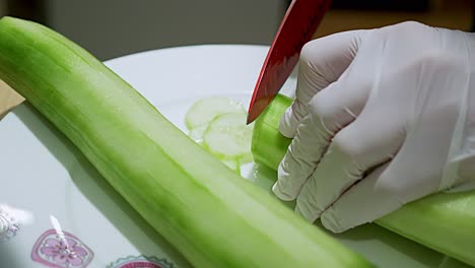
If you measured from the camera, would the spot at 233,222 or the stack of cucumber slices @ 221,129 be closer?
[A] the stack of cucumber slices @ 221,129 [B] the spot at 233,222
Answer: B
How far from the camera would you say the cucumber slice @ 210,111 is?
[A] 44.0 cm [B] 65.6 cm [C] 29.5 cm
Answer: B
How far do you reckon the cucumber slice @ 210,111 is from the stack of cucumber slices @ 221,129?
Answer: 2.8 cm
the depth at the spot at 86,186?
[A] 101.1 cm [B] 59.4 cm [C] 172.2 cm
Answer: B
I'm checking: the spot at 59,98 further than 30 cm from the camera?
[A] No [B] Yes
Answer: B
